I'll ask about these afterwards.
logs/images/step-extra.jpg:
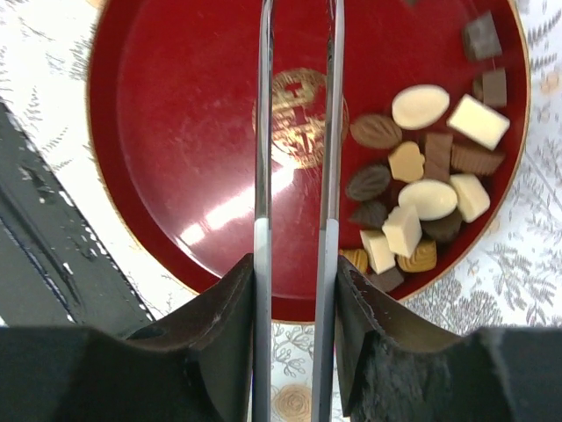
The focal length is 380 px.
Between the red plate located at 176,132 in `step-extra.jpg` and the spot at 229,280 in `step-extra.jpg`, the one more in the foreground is the spot at 229,280 in `step-extra.jpg`.
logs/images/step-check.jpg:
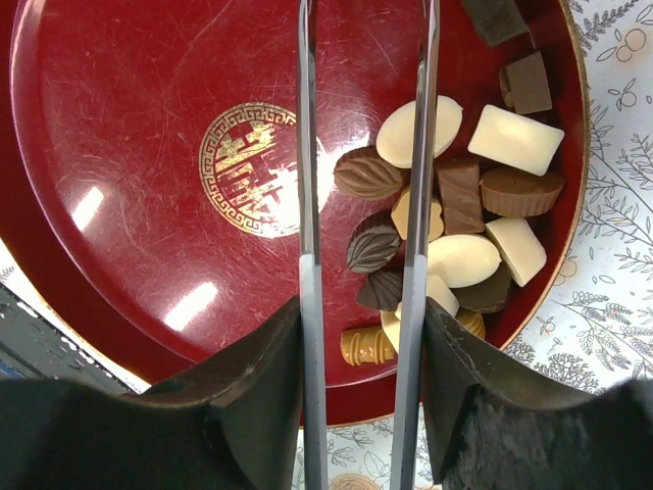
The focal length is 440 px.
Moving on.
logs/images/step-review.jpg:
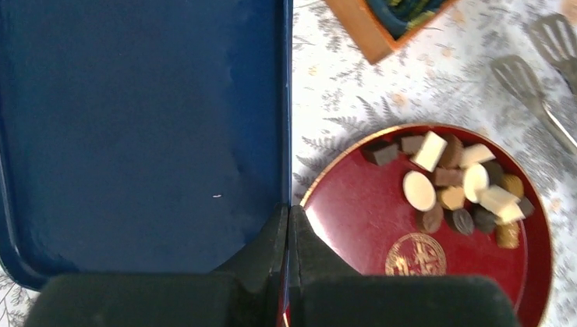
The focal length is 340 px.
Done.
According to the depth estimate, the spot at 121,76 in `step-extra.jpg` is 28.9 centimetres from the camera.
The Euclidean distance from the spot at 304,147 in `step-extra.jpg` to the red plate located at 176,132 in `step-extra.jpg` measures 9.8 centimetres.
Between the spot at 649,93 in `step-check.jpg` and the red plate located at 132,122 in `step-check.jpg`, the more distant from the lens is the red plate located at 132,122 in `step-check.jpg`.
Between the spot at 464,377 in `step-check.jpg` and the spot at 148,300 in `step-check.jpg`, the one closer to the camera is the spot at 464,377 in `step-check.jpg`.
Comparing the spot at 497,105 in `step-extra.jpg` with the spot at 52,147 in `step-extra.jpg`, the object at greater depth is the spot at 52,147 in `step-extra.jpg`.
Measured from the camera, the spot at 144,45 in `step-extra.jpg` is 28.3 centimetres away.
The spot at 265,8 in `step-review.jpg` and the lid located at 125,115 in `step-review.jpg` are 7.8 centimetres apart.
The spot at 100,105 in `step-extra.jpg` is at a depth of 28.2 centimetres.
